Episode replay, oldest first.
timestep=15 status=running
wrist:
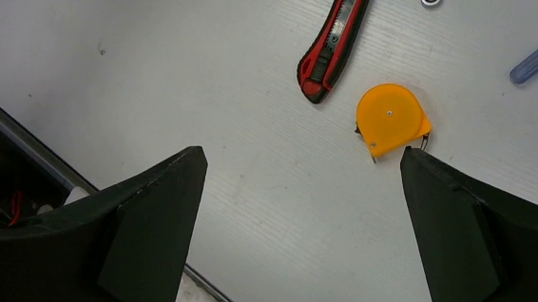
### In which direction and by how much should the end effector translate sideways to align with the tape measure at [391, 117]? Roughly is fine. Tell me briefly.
It's 8 cm right.

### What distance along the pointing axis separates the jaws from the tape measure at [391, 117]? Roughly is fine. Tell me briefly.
Looks like 12 cm.

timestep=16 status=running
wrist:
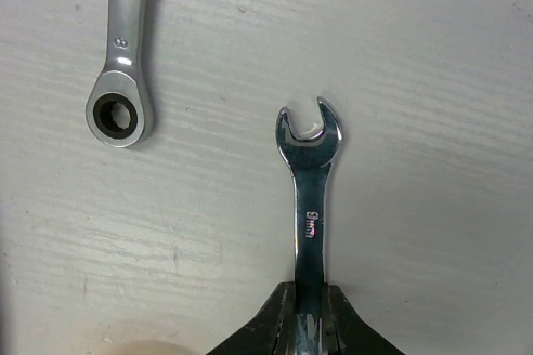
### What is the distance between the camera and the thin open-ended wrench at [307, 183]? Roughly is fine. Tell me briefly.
Roughly 13 cm from the viewpoint.

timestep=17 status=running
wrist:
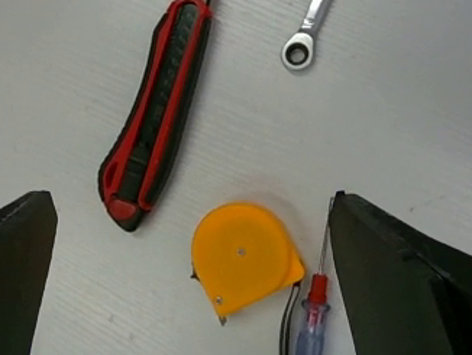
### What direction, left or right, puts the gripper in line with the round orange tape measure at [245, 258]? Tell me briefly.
Right for the round orange tape measure at [245, 258].

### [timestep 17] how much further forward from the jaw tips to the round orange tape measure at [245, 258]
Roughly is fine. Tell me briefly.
7 cm or so.

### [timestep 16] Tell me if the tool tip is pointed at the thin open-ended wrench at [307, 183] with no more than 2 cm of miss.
No.

